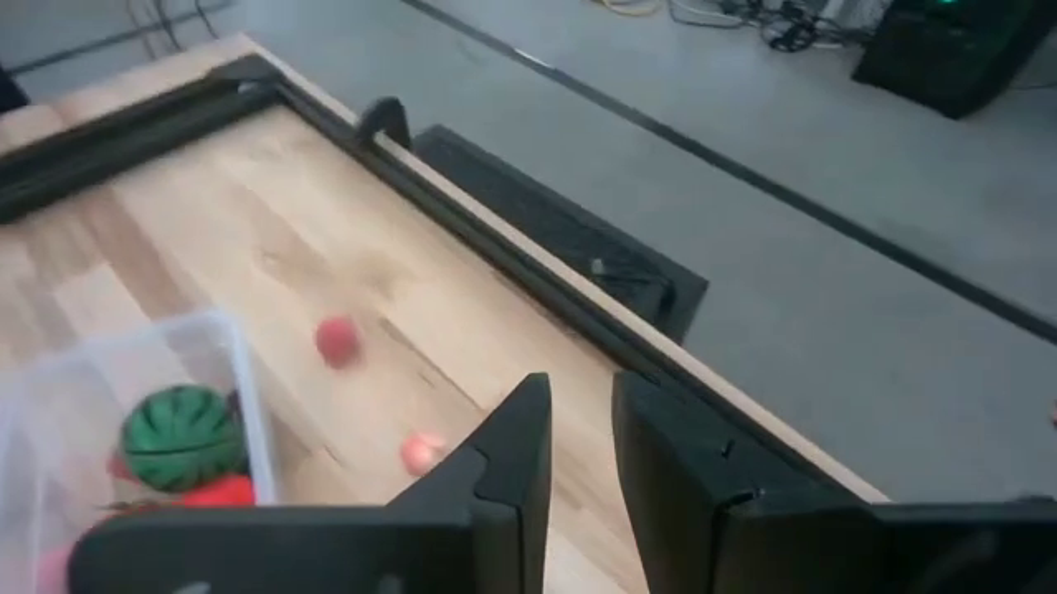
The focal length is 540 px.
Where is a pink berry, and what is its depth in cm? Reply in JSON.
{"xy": [425, 449], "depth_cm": 33.3}
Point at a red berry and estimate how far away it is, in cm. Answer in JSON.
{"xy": [339, 340], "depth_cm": 38.5}
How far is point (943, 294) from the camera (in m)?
1.565
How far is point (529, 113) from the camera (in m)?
2.089
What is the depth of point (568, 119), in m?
2.064
